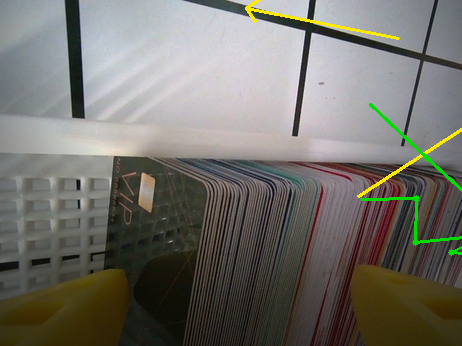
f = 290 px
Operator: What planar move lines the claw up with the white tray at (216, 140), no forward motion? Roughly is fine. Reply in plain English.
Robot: I'd say 6 mm left and 44 mm up.
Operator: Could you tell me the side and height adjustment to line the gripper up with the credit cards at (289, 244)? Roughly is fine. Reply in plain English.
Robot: 15 mm right and 16 mm up, then it's aligned.
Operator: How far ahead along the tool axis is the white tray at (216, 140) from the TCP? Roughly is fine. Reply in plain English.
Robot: Something like 11 mm.
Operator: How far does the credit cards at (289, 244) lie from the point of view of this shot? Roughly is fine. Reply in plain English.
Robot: About 84 mm from the camera.
